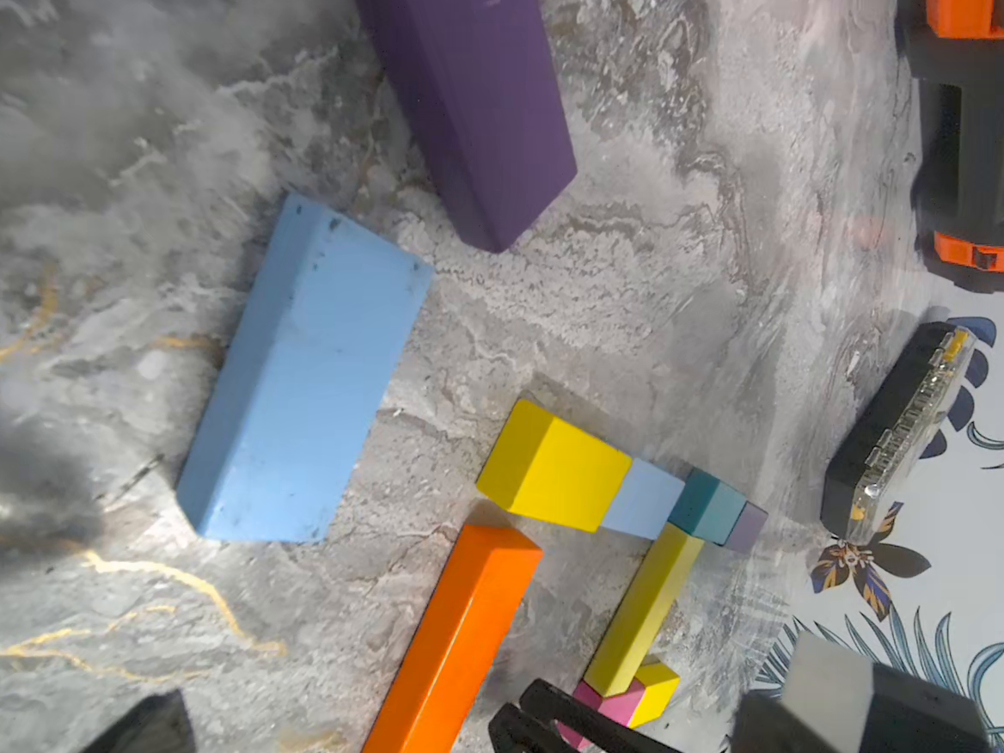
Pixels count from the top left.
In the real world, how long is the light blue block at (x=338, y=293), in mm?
Roughly 60 mm.
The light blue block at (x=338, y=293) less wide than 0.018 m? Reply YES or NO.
NO.
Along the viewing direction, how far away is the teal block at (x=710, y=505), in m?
Roughly 0.288 m.
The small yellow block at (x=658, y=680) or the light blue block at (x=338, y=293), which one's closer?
The light blue block.
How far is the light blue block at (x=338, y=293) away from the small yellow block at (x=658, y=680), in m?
Roughly 0.342 m.
